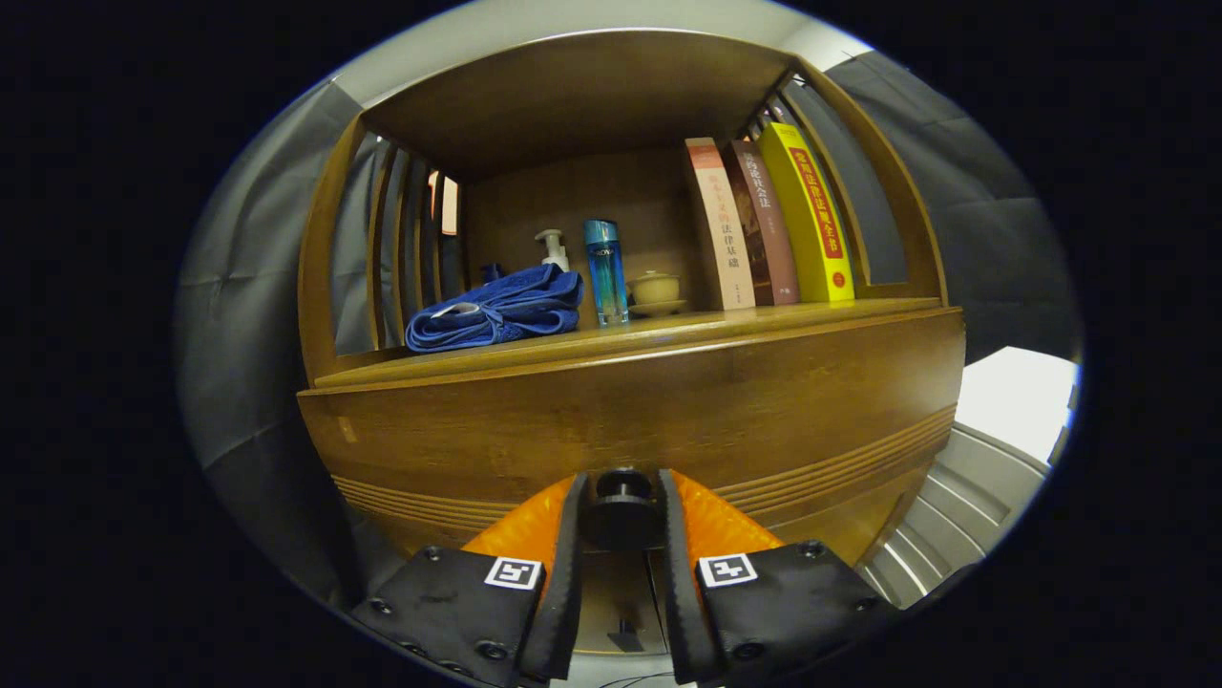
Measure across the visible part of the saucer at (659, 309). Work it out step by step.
Actual span ≈ 8.0 cm
Opposite edges: (630, 312), (682, 305)
Apparent span = √((682 - 630)² + (312 - 305)²) = 52 px
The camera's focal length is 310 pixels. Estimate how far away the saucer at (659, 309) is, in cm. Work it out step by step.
Distance from the camera = focal length × actual span / apparent span = 310 × 8.0 / 52 = 47.7 cm
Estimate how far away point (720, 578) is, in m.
0.06
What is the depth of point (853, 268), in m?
0.27
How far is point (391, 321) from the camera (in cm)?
32.0
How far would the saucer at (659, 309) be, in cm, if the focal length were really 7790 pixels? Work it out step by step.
Distance from the camera = focal length × actual span / apparent span = 7790 × 8.0 / 52 = 1198.5 cm
